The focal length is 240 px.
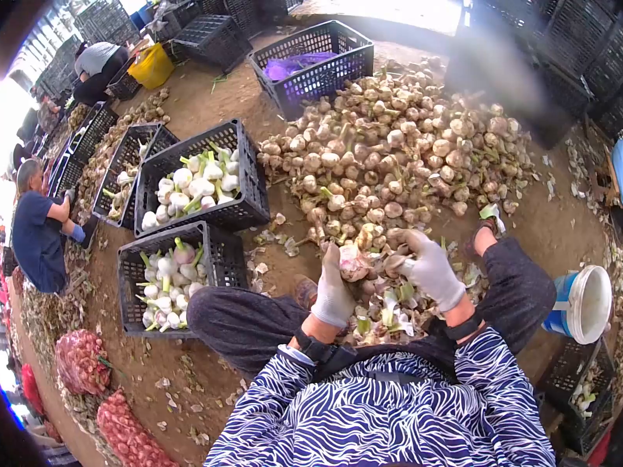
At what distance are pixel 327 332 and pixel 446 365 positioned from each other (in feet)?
0.844

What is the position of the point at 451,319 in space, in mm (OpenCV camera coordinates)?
(212, 133, 302)

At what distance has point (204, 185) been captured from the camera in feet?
2.086

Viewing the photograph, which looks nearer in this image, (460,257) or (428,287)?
(428,287)

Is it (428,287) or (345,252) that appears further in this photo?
(345,252)

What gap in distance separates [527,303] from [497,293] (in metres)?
0.085

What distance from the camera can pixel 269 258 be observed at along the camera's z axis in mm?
781

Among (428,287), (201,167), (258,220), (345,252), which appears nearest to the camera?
(428,287)

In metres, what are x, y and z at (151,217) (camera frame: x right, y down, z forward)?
(-0.524, -0.049, 0.648)

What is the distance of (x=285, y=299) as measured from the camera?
1.891 feet

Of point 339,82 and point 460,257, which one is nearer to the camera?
point 460,257

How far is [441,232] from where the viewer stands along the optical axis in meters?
0.713

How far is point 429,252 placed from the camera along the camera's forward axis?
1.062 ft

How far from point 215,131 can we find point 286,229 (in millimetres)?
406

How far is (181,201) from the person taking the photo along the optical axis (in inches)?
25.33

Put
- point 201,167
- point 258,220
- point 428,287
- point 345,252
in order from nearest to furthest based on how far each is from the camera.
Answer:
point 428,287 → point 345,252 → point 201,167 → point 258,220

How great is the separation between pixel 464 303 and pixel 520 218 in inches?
28.90

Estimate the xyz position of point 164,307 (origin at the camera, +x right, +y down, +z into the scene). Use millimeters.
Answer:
(-440, 215, 582)

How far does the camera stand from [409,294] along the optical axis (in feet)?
2.127

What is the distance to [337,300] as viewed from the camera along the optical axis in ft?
1.116

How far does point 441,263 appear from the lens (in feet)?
1.015

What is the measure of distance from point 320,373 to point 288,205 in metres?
0.580

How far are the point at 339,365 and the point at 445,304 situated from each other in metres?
0.193
